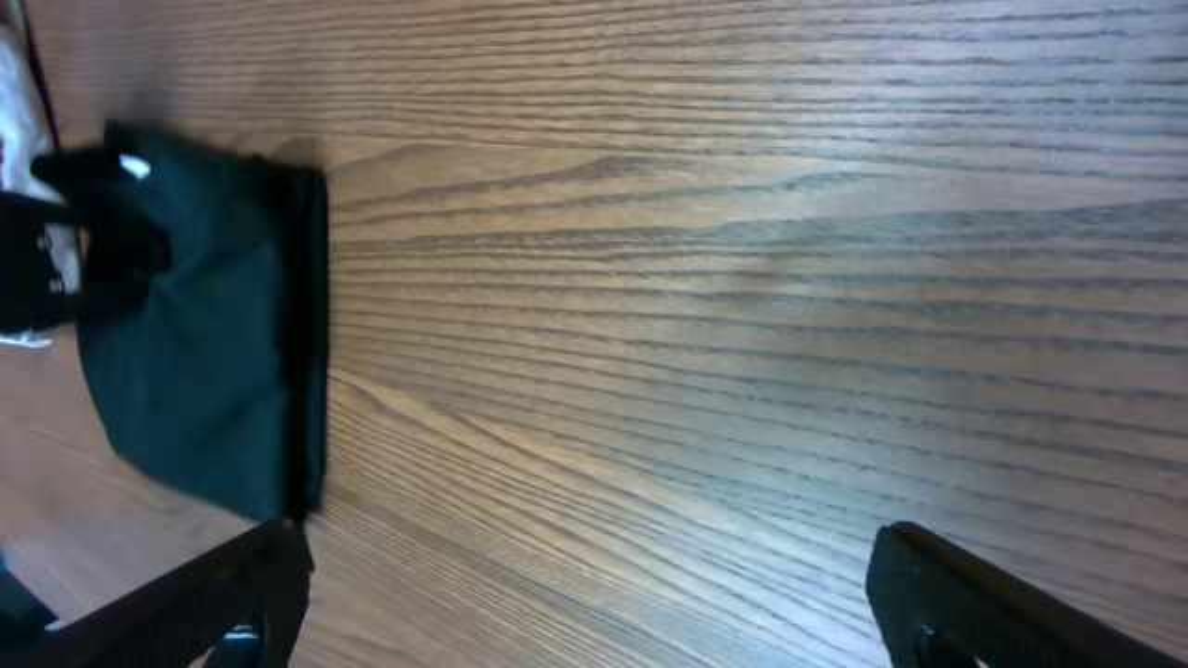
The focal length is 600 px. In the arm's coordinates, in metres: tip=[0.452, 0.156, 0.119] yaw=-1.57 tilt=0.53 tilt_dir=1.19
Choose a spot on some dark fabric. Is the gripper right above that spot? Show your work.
Dark fabric: at (205, 364)
Going straight down, the gripper lands at: (772, 358)
Error right in the picture ≈ -0.316 m
Error up in the picture ≈ -0.045 m
Picture right, in the arm's axes = (cos(yaw), sin(yaw)) = (cos(-1.57), sin(-1.57)) = (0.001, -1.000)
Picture up, in the arm's axes = (-sin(yaw), cos(yaw)) = (1.000, 0.001)
Move = error right × picture right + error up × picture up = -0.316 × (0.001, -1.000) + (-0.045) × (1.000, 0.001) = (-0.045, 0.316) m
Goal = tip + move = (0.452, 0.156) + (-0.045, 0.316) = (0.407, 0.472) m
Length of the move = √((-0.045)² + 0.316²) = 0.319 m
Lined up (within 0.02 m)? 0.319 ≥ 0.02, so no
